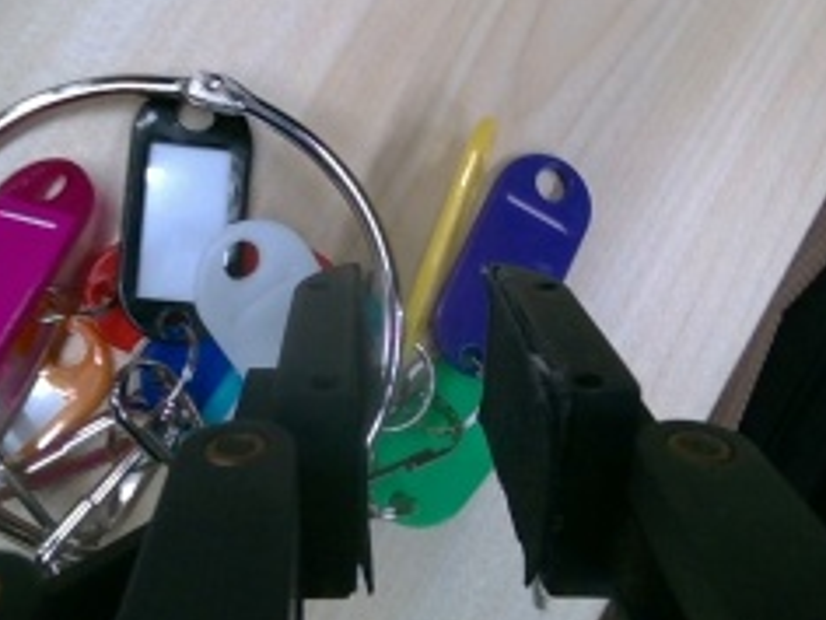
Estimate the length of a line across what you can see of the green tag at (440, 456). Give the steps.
Real size ≈ 2.1 cm
Edge pixels: (396, 420), (478, 486)
Size in the image = √((478 − 396)² + (486 − 420)²) = 105 px
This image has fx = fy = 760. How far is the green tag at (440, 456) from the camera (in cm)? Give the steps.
Depth = focal length × real size ÷ size in the image = 760 × 2.1 ÷ 105 = 15.2 cm
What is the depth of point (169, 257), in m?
0.134
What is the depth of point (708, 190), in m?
0.164
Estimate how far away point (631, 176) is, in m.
0.160
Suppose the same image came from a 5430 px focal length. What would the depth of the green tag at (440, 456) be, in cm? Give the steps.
Depth = focal length × real size ÷ size in the image = 5430 × 2.1 ÷ 105 = 108.6 cm
